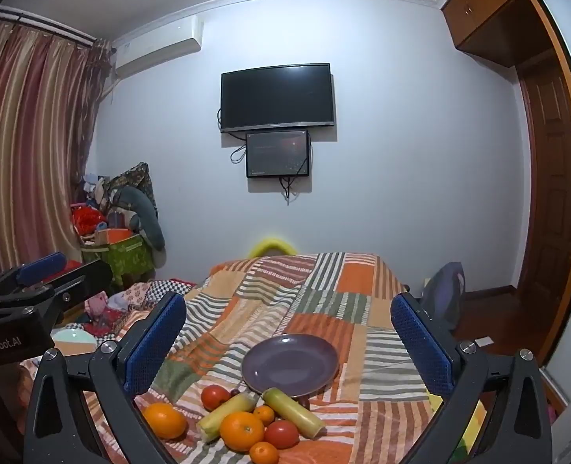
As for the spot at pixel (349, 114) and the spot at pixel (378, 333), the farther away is the spot at pixel (349, 114).
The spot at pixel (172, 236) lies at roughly 1.69 metres from the camera.
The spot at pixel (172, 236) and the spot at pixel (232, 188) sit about 0.61 metres from each other.
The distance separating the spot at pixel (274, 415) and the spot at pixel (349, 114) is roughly 1.54 metres.
